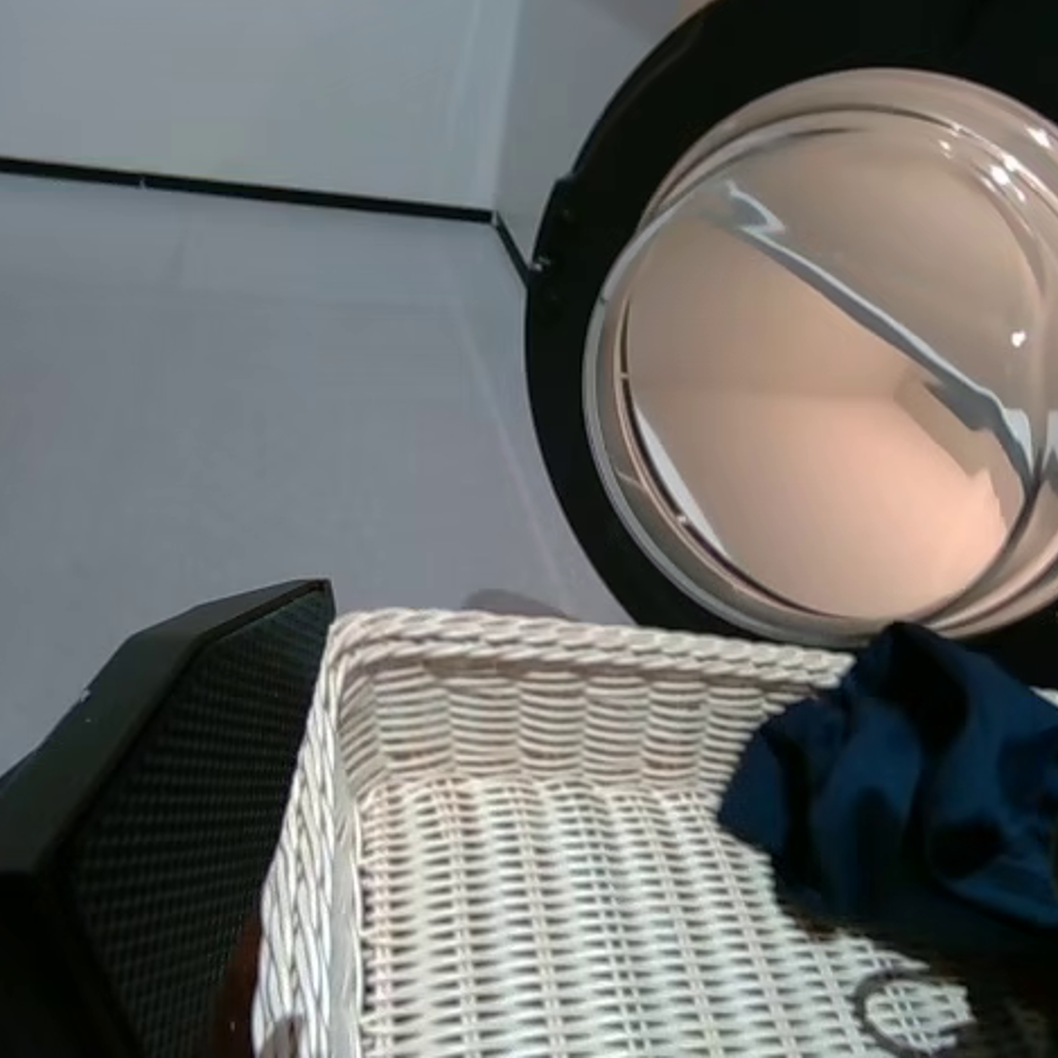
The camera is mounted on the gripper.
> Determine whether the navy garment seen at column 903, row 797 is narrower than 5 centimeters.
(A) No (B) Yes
A
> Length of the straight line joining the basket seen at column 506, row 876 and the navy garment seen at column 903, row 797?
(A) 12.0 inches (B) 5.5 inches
B
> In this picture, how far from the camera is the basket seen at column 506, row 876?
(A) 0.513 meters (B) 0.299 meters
B
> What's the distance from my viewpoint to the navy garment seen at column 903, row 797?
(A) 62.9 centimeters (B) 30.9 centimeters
B
